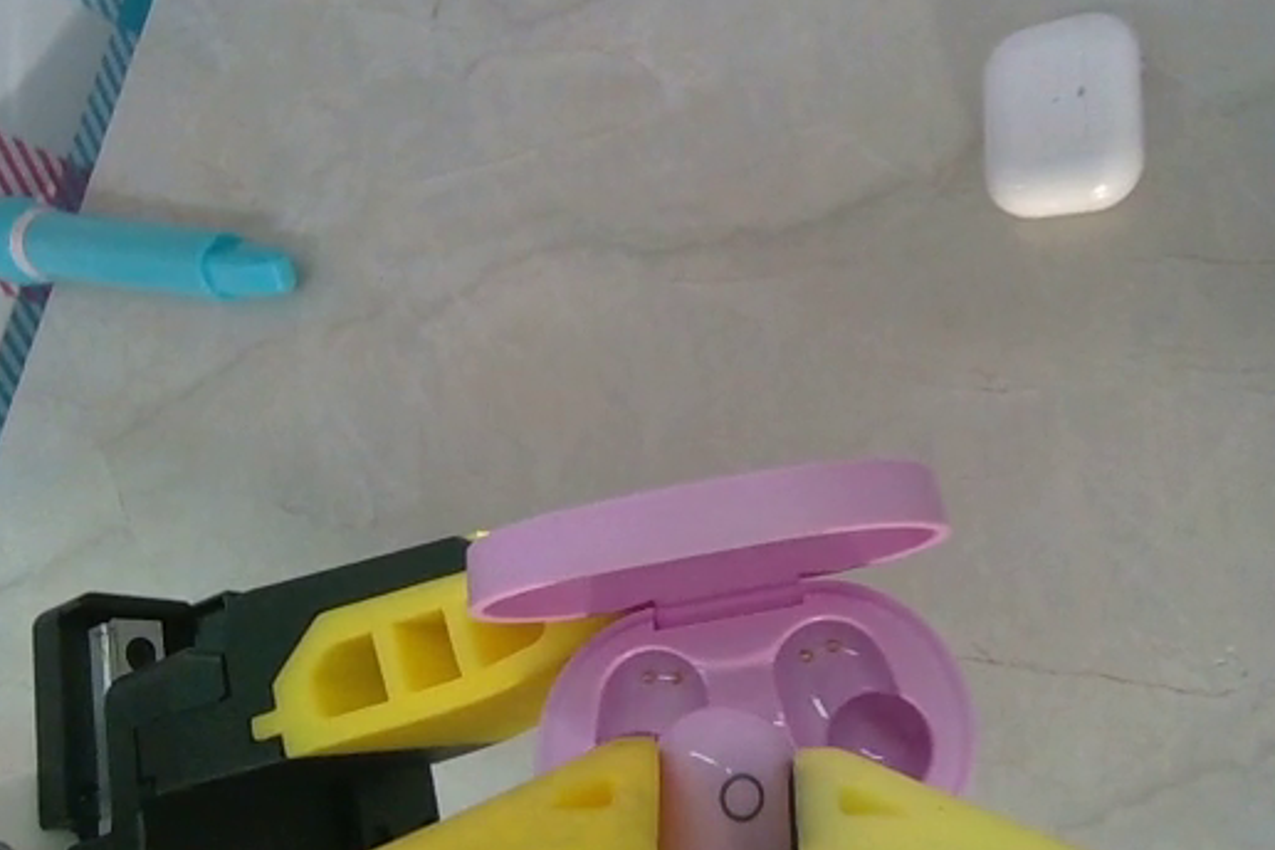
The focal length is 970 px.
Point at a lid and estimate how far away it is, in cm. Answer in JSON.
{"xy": [759, 530], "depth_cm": 10.3}
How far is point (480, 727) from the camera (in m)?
0.151
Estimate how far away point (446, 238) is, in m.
0.406
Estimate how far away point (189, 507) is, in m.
0.447
